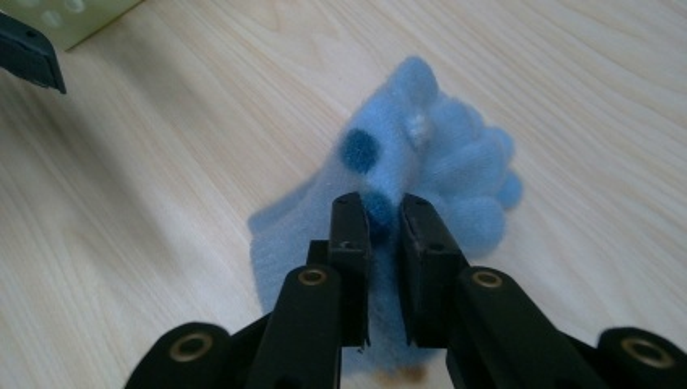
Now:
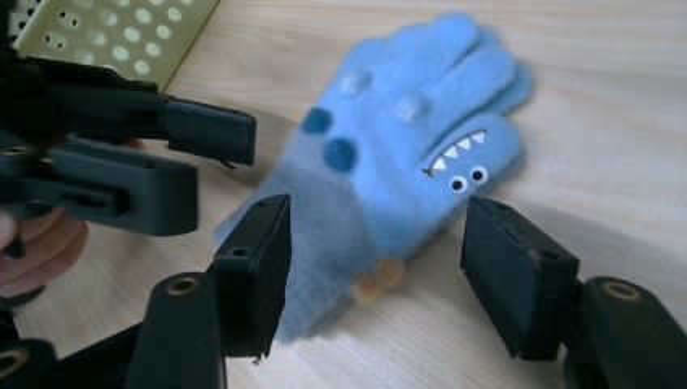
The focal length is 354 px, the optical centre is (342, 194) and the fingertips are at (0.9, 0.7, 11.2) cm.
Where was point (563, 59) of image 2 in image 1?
[542, 189]
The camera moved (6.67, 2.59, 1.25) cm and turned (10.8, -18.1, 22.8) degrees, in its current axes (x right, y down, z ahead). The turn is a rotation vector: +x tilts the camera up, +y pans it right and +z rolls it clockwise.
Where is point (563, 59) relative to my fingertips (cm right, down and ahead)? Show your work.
In image 1: (542, 189)
Lens distortion: small
Without the rotation = (542, 189) rotated by (-10.8, 18.1, -22.8) degrees = (713, 138)
Shift in x = 713 - 563 = 150 px
Pixels from centre = 713 - 342 = 371 px
Depth = (focal length * move right - pixels from centre * move ahead) / shift = (354 * 6.67 - 371 * 1.25) / 150 = (2361.18 - 463.75) / 150 = 1897.43 / 150 = 12.6 cm
Right of the camera = (x - centre x) * depth / focal length = (563 - 342) * 12.6 / 354 = 7.9 cm
Down from the camera = (y - centre y) * depth / focal length = (59 - 194) * 12.6 / 354 = -4.8 cm
From the fingertips = (right, down, depth) - fingertips = (7.9, -4.8, 12.6) - (0.9, 0.7, 11.2) = (7.0, -5.5, 1.4) cm
Would the fingertips close on that exact spot? no
